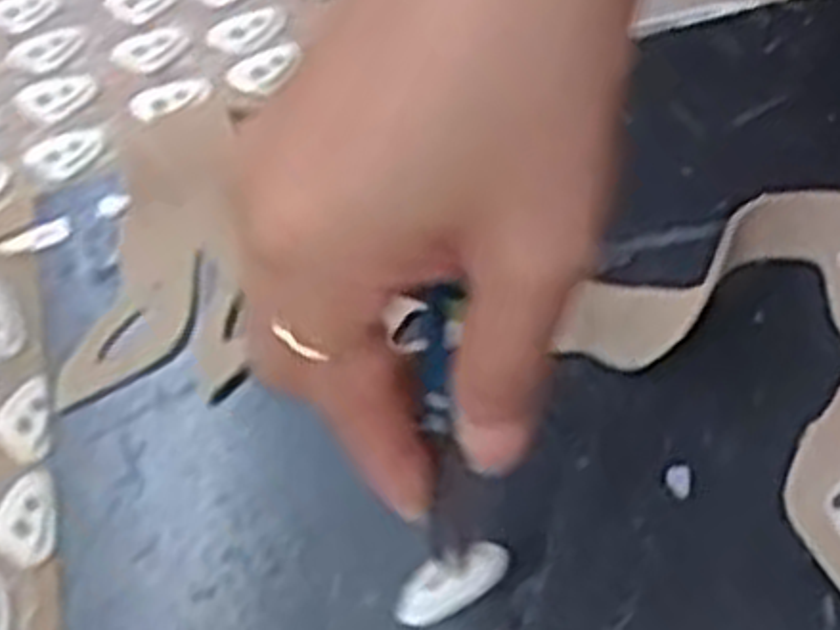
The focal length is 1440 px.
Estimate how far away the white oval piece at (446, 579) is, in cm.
32.3
